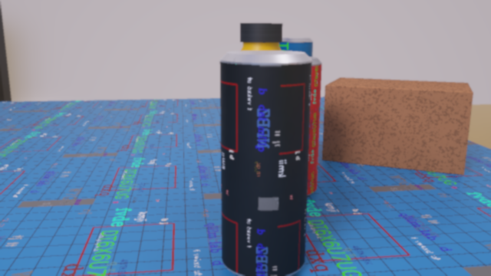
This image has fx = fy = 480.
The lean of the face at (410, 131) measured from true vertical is 0°.
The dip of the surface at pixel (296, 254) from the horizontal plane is 90°.
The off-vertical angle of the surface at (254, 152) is 0°.
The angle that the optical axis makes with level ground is 13°.
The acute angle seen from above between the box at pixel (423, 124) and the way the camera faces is 69°.
